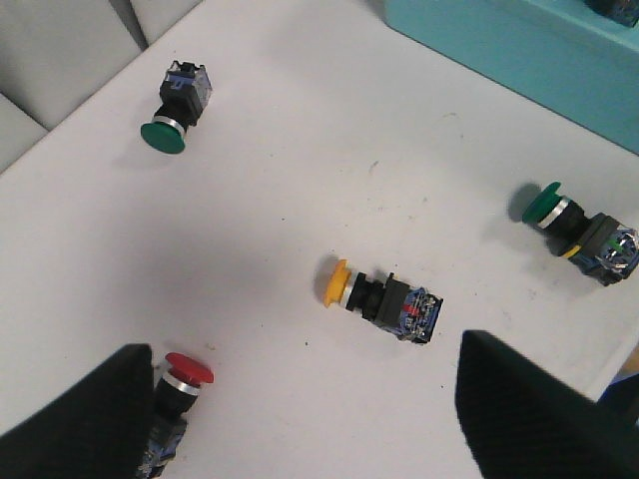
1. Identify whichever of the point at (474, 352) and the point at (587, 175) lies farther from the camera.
point at (587, 175)
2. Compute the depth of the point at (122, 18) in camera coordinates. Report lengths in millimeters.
420
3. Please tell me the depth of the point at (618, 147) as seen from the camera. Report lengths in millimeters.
390
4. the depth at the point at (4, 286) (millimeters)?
383
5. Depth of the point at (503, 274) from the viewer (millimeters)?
364
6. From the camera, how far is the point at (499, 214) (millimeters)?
381
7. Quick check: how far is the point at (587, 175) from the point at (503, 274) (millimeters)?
108
